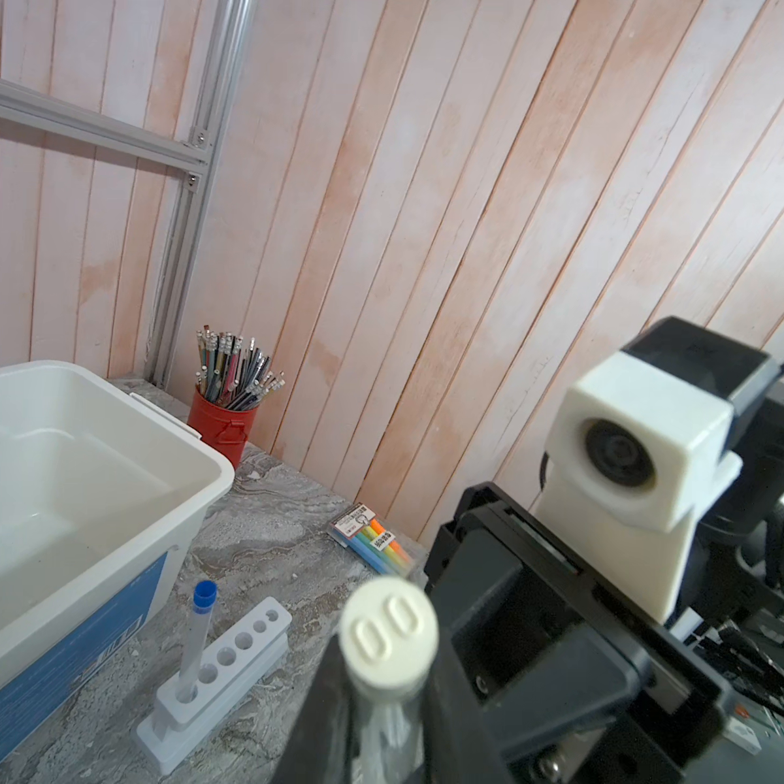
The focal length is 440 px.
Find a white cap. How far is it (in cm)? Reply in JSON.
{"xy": [388, 627], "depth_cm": 7.1}
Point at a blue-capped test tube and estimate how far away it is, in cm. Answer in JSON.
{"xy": [205, 592], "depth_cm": 31.8}
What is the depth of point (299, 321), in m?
0.78
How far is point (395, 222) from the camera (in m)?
0.69
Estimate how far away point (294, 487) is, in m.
0.73
